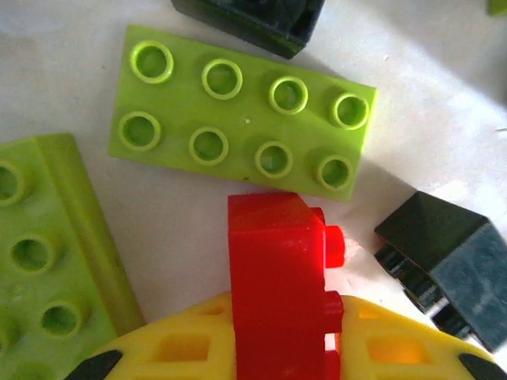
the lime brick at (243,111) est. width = 30 mm.
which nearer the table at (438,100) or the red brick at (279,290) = The red brick.
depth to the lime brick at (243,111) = 87 mm.
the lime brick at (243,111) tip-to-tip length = 62 mm.
